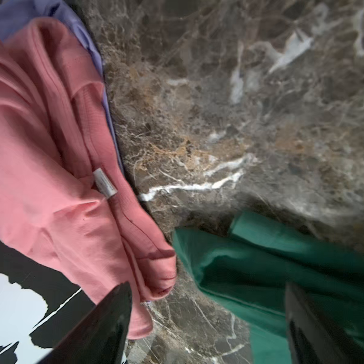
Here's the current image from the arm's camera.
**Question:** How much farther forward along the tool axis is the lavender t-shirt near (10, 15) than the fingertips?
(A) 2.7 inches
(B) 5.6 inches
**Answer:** B

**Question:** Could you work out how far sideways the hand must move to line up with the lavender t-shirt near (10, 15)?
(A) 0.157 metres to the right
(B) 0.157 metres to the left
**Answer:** B

